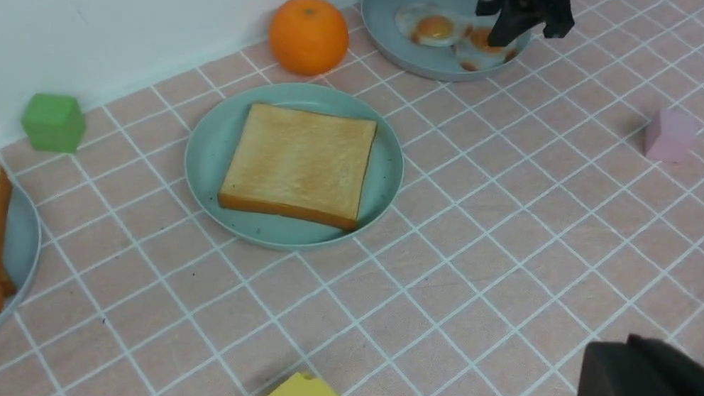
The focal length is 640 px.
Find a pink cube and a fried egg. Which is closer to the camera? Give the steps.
Pink cube: at (670, 138), depth ~ 63.6 cm
Fried egg: at (430, 24), depth ~ 74.5 cm
Depths: 63.6 < 74.5
Closer: pink cube
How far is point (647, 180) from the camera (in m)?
0.641
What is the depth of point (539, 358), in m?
0.503
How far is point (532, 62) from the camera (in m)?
0.745
